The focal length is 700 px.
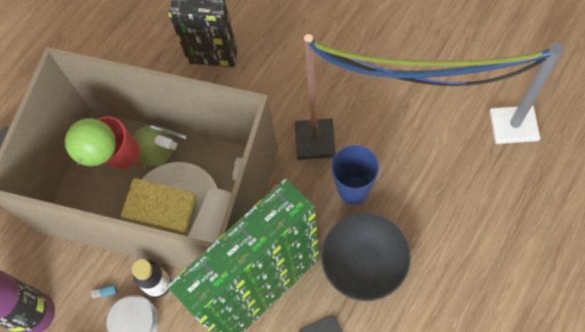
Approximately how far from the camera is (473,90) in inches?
52.79

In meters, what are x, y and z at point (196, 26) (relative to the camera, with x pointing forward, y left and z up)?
(1.264, 0.172, 0.251)

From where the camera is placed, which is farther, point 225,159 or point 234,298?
point 225,159

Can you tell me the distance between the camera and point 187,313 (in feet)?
3.979

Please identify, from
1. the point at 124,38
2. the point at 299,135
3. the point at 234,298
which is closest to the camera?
the point at 234,298

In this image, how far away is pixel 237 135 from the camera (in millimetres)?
1282

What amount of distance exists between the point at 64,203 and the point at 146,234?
1.035 ft

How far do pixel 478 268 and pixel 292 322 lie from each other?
33.8 centimetres

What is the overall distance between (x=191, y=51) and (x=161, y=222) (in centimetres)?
34.7

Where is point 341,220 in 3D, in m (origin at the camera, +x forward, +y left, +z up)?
(1.204, -0.084, -0.095)

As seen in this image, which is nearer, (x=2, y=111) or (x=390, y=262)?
(x=390, y=262)

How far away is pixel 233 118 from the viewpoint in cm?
121.7

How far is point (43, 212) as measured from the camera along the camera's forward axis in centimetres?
110.4

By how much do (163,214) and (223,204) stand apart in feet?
0.356

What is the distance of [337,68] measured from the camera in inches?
54.15

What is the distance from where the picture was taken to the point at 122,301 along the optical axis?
1.192 m

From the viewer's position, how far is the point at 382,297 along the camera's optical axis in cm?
115.1
